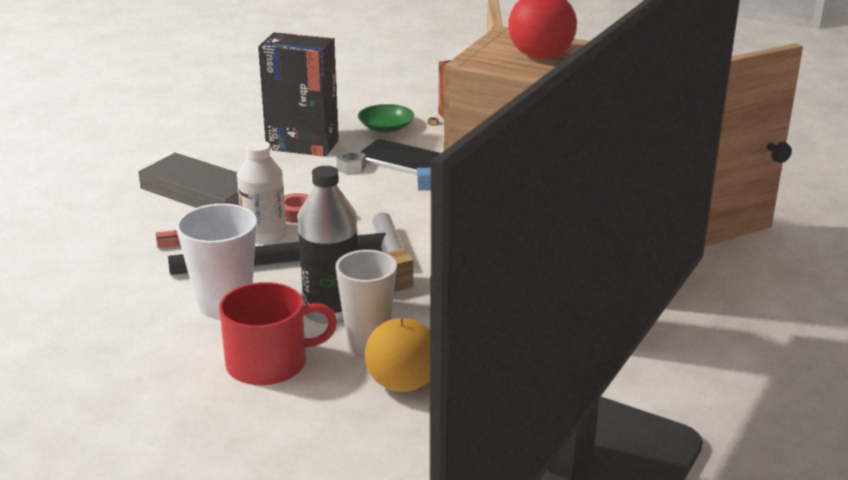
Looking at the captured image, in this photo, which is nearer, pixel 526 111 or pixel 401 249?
pixel 526 111

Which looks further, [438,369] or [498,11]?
[498,11]

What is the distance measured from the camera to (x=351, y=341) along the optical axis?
1.273m

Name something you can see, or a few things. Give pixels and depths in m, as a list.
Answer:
- bottle (263, 192): 1.459 m
- bowl (385, 117): 1.840 m

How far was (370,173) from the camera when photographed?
167.6 cm

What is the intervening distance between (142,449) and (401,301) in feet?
1.221

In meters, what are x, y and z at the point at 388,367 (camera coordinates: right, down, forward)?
(-0.037, 0.132, 1.184)

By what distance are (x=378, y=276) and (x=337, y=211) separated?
3.38 inches

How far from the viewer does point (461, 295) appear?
0.724 meters

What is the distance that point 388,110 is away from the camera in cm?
184.5

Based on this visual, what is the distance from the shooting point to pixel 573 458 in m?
1.075

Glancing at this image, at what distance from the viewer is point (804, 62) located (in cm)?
206.5

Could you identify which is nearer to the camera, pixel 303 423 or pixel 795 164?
pixel 303 423

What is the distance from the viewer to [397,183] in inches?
64.90

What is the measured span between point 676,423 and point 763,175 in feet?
1.486

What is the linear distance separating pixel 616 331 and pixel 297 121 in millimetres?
792

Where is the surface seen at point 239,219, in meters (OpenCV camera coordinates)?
(-0.219, -0.024, 1.355)

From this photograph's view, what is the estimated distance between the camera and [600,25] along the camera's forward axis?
7.340 feet
